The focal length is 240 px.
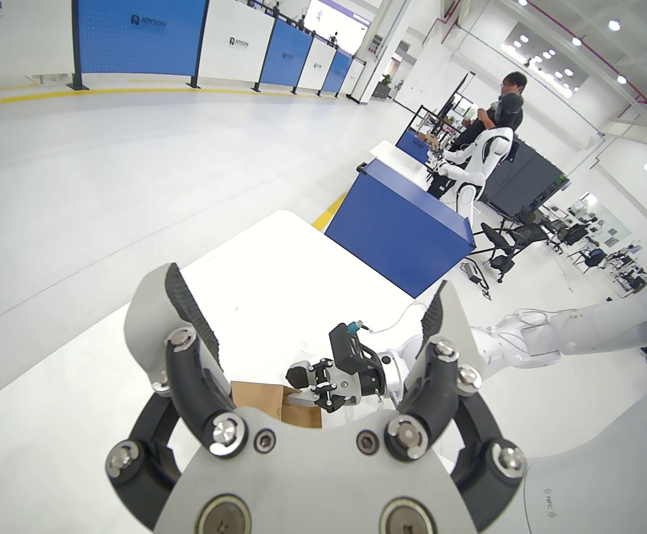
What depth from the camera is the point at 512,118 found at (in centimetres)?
182.7

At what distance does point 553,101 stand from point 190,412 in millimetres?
8299

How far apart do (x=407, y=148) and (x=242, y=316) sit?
303.2cm

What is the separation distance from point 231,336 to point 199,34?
3.80 m

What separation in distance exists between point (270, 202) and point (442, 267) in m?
1.47

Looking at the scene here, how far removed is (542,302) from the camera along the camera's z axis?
3.30 metres

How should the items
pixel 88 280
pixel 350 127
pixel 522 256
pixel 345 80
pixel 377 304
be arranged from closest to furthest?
pixel 377 304 < pixel 88 280 < pixel 522 256 < pixel 350 127 < pixel 345 80

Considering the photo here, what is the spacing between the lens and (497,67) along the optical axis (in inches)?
200.20

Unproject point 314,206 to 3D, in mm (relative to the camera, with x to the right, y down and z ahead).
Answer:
(1, -653, 2355)

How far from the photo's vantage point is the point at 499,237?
2.90 metres

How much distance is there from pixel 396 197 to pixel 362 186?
0.534 feet

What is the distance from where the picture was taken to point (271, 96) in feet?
13.73

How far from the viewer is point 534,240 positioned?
112.80 inches

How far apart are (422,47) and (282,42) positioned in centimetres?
402.9

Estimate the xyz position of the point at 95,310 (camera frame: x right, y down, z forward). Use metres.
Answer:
(-0.950, 0.160, 0.999)

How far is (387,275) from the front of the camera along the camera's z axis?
1.31 meters

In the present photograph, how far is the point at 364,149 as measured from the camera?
4421 millimetres

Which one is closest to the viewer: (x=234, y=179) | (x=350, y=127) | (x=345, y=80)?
(x=234, y=179)

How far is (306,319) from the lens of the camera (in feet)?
1.90

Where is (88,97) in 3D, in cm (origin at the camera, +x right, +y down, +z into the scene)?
(-199.5, -154.7, 193.6)

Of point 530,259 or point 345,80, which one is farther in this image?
point 345,80

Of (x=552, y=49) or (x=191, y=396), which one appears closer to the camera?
(x=191, y=396)

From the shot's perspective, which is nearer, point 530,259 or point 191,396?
point 191,396
